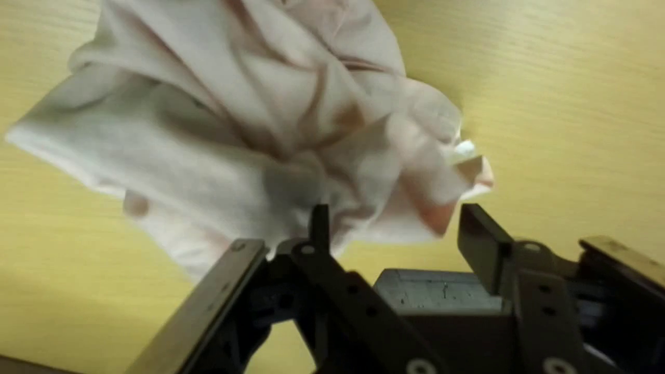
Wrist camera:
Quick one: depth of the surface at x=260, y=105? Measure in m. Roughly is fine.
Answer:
About 0.19 meters.
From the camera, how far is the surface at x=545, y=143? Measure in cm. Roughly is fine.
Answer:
About 32 centimeters.
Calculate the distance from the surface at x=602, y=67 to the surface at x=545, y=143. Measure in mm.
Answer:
About 68 millimeters.
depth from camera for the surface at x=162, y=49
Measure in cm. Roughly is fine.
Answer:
About 17 centimeters.
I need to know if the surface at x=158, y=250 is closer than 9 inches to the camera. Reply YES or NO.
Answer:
NO.
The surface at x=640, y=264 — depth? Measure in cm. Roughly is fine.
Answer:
About 12 centimeters.
